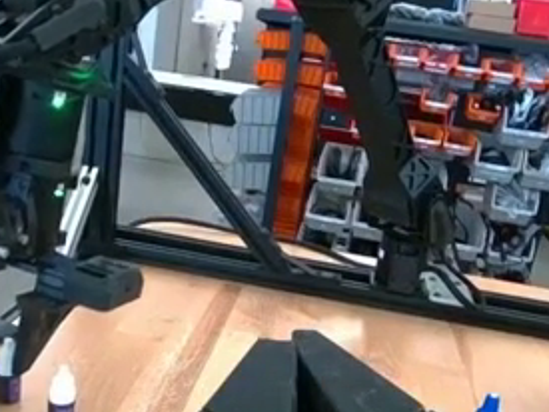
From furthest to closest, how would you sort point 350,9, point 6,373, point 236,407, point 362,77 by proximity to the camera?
point 362,77 → point 350,9 → point 6,373 → point 236,407

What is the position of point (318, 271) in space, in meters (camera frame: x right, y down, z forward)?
(0.050, 0.077, 0.764)

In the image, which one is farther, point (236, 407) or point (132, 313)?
point (132, 313)

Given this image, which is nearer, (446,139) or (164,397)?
(164,397)

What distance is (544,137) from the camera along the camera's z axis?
7.035 feet

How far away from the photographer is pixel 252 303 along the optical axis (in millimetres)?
692

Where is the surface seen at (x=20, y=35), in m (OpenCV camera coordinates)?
(-0.148, -0.099, 0.371)

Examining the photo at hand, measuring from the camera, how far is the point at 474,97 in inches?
87.26

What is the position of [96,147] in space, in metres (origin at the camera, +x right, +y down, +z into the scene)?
(-0.204, -0.067, 0.733)

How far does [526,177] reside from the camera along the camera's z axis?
211.2cm

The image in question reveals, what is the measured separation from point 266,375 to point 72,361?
47.7 centimetres

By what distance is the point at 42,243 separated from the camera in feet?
1.351

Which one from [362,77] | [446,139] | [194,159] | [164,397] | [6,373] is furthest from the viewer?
[446,139]

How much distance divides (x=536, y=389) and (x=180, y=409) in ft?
1.102

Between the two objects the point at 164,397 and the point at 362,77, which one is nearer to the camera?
the point at 164,397

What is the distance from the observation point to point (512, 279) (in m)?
2.250

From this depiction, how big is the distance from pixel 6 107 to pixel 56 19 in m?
0.063

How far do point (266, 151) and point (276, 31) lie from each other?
0.471m

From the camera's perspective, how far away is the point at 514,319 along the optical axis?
723 millimetres

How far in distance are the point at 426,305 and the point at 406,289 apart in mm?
28

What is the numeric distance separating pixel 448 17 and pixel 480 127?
38.1cm

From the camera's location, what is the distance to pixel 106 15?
0.401m

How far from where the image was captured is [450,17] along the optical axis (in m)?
2.228
